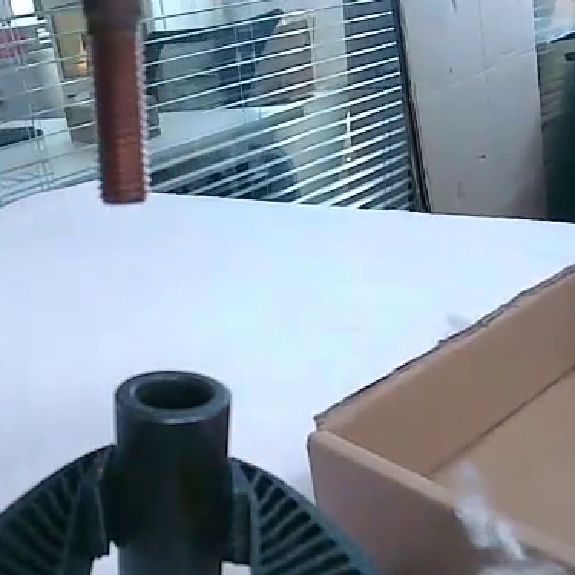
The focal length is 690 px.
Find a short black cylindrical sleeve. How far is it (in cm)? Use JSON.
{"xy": [172, 428], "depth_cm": 10.7}
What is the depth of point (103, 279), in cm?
42.2
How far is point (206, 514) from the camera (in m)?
0.115
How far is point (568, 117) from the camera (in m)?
1.458
